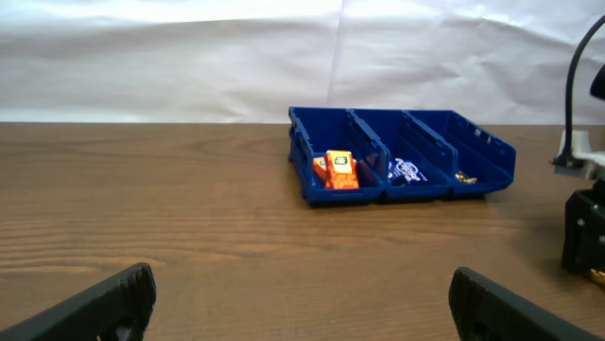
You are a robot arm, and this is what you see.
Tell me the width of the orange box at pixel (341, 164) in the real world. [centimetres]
4.0 centimetres.
